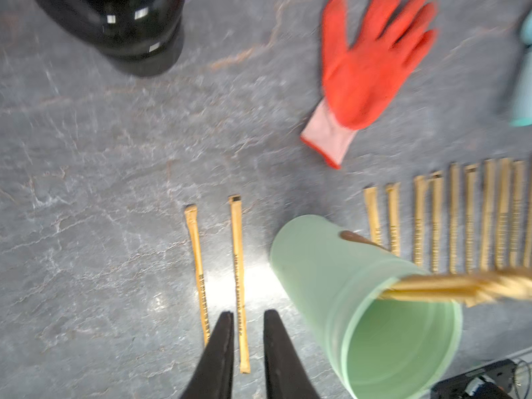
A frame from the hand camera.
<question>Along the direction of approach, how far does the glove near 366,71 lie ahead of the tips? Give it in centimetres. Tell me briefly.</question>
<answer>Approx. 25.3 centimetres.</answer>
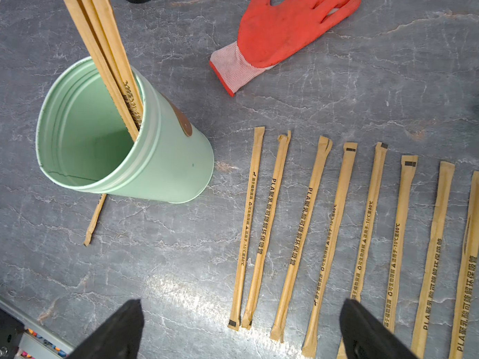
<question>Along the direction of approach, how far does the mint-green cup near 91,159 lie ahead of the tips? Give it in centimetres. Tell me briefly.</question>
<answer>Approx. 14.4 centimetres.</answer>
